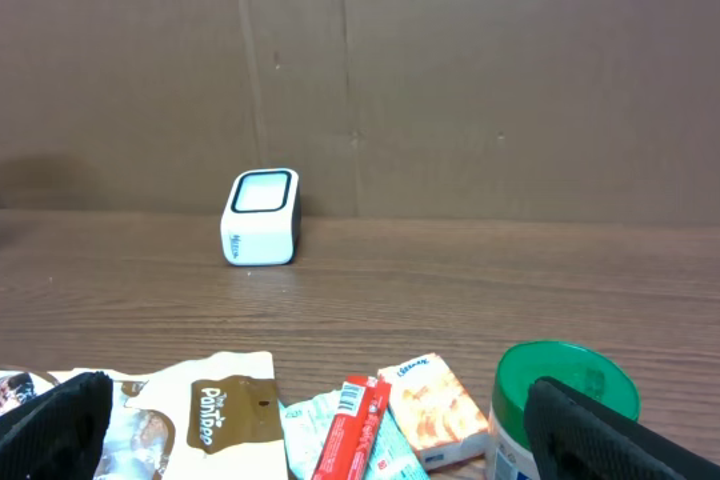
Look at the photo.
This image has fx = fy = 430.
- fingertip aim correction toward the red packet at pixel (364,399): Right: 3 cm, down: 15 cm.
- gripper lateral delta to the green packet at pixel (307,418): Left: 1 cm.
- the green lid at pixel (562,360) fingertip range: 19 cm.
